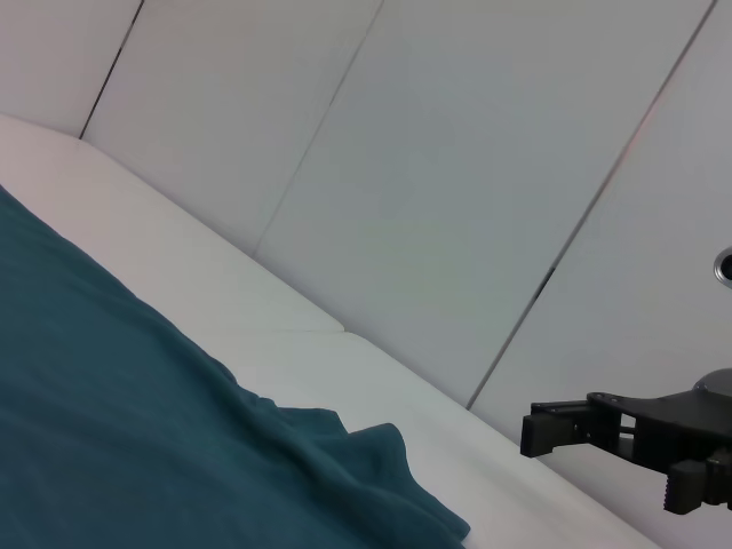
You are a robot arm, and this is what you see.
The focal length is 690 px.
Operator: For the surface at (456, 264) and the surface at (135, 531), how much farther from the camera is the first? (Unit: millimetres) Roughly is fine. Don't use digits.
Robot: five hundred fifty-one millimetres
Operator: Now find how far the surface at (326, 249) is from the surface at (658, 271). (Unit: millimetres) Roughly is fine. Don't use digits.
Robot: four hundred thirty-one millimetres
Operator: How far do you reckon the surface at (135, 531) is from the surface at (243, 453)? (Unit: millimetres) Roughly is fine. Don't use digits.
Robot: one hundred eighteen millimetres
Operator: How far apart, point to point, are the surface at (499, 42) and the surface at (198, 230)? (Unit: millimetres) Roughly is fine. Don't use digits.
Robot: four hundred eighty-seven millimetres
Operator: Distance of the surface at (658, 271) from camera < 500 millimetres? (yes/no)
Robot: no
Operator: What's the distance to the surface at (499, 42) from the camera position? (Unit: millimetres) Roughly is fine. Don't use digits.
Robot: eight hundred eighty-five millimetres
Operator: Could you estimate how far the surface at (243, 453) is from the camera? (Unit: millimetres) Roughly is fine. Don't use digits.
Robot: four hundred sixty-two millimetres
